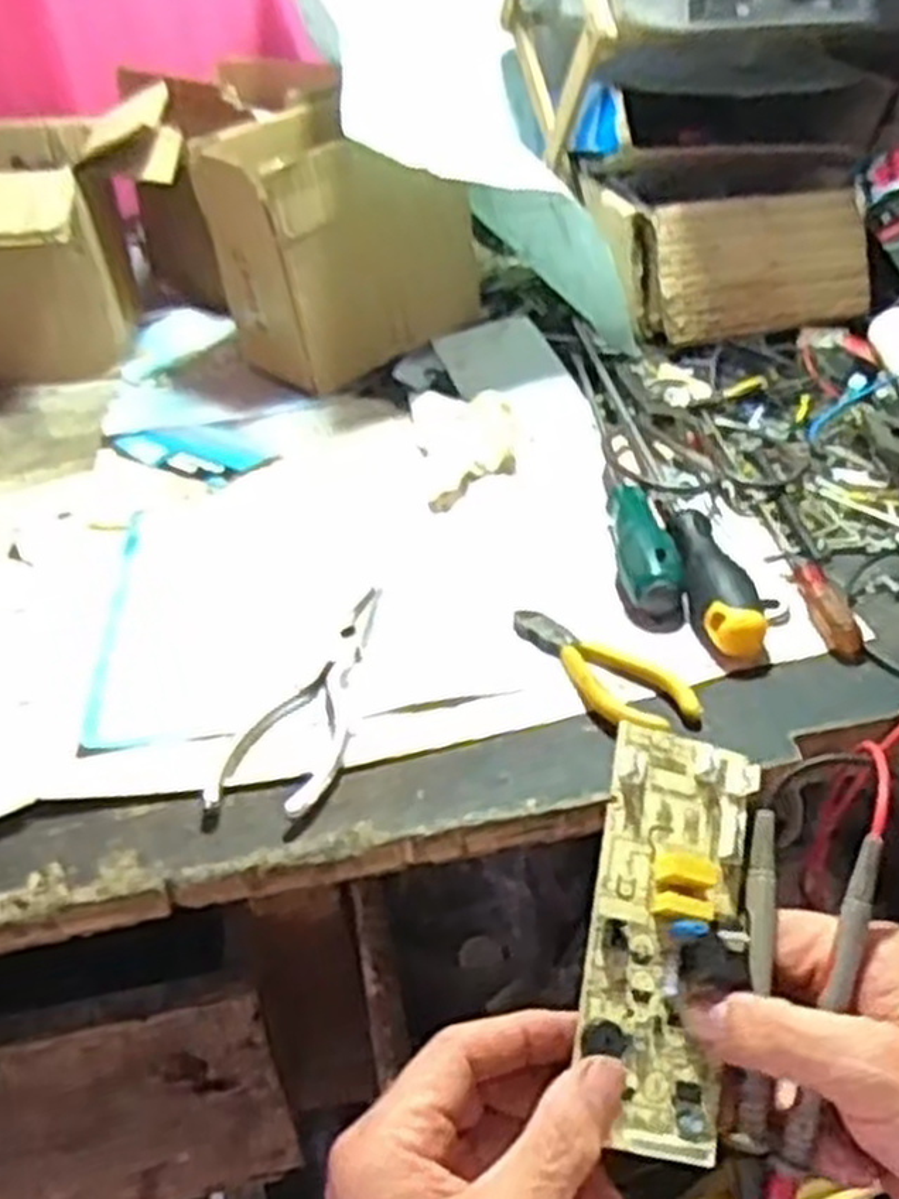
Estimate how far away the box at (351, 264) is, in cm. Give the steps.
Edges: (302, 101), (381, 366)
True size across the view: about 17.8 cm
Size in the image = sqrt((381 - 302)^2 + (366 - 101)^2) = 277 px
Focal length: about 1120 px
Depth = focal length * true size / size in the image = 1120 * 17.8 / 277 = 72.0 cm
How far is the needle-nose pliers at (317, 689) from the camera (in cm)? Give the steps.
Edges: (383, 591), (202, 801)
True size across the view: about 12.1 cm
Size in the image = sqrt((383 - 202)^2 + (801 - 591)^2) = 277 px
Depth = focal length * true size / size in the image = 1120 * 12.1 / 277 = 48.9 cm
